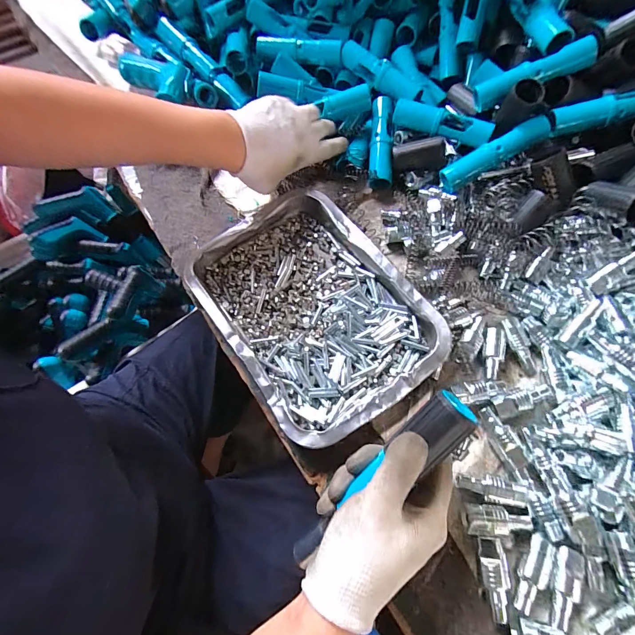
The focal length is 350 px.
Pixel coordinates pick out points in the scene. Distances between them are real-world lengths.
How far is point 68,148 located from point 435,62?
1.672 feet

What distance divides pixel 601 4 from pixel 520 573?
2.030ft

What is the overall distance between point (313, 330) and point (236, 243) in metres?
0.145

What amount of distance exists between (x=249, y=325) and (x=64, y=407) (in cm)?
16.9

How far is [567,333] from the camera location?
33.1 centimetres

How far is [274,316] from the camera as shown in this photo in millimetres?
376

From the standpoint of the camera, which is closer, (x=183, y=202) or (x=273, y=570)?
(x=273, y=570)

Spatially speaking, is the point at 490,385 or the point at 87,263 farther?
the point at 87,263

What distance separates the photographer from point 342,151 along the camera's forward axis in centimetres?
44.6

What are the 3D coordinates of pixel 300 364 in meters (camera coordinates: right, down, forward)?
(-0.016, 0.046, 0.341)

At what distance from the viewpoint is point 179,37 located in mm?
518

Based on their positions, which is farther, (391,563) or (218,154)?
(218,154)

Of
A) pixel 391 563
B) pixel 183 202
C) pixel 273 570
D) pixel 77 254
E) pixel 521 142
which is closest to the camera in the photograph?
pixel 391 563

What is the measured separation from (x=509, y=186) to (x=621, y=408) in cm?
25.8

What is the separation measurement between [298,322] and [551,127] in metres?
0.375

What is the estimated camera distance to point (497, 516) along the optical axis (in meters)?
0.272

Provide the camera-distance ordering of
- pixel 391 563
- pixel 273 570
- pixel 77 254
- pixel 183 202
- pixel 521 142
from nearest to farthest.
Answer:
pixel 391 563
pixel 273 570
pixel 521 142
pixel 183 202
pixel 77 254

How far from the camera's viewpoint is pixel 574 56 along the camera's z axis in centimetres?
38.1

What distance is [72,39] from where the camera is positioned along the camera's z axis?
61.9 centimetres

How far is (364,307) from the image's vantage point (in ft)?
1.195

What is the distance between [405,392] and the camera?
31.8cm

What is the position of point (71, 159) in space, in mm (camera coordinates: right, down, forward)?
(-226, -145, 321)

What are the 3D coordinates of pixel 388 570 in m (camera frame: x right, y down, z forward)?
(0.044, 0.155, 0.214)
